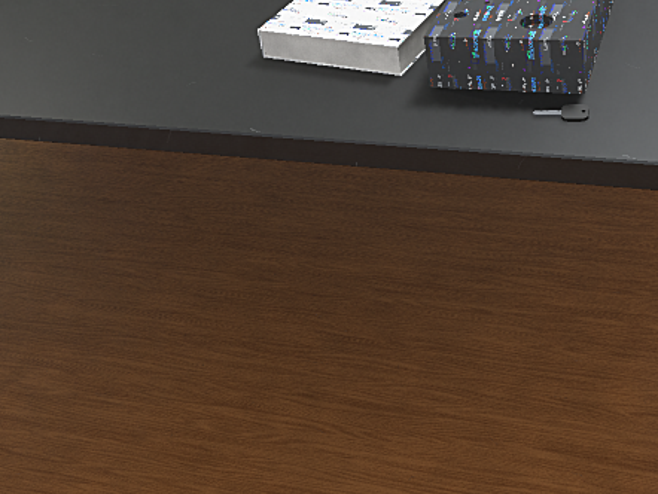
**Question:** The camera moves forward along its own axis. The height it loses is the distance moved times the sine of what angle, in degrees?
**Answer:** ~37 deg

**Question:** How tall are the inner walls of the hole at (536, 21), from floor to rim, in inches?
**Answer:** ~0.4 inches

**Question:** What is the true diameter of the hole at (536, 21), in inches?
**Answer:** ~1.3 inches

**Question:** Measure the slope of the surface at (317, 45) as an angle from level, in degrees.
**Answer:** ~88 deg

